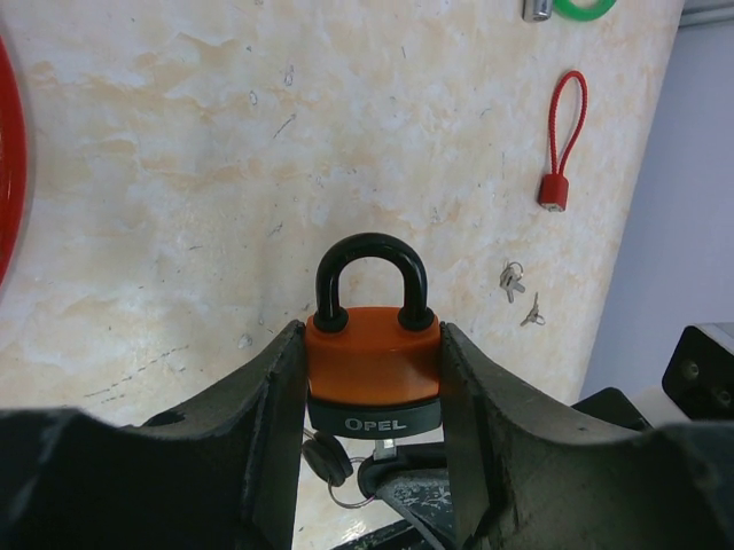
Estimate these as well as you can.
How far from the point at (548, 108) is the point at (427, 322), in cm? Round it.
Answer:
38cm
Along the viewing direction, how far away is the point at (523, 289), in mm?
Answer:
466mm
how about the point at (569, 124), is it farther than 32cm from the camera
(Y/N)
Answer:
Y
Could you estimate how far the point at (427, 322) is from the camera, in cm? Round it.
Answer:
13cm
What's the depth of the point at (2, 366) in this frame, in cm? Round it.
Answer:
18cm
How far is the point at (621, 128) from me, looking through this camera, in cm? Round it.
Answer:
58cm
